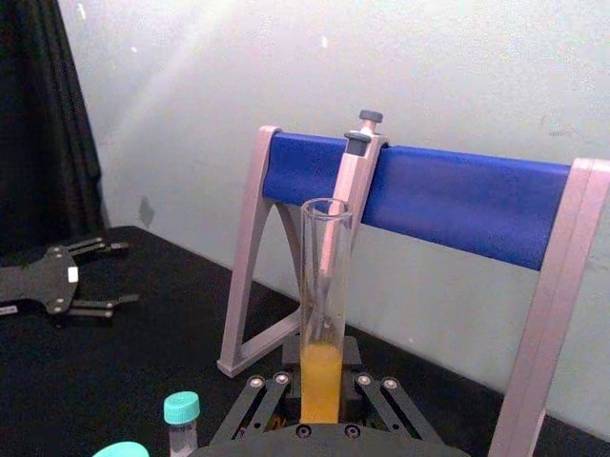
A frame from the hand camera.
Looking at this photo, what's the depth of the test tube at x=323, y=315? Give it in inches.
approx. 4.9 in
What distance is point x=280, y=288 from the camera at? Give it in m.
approx. 0.599 m
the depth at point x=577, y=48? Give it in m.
approx. 0.292 m
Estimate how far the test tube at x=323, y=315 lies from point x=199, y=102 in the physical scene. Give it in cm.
approx. 56.1 cm
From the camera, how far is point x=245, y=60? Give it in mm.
approx. 515 mm
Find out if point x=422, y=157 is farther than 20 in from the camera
nope
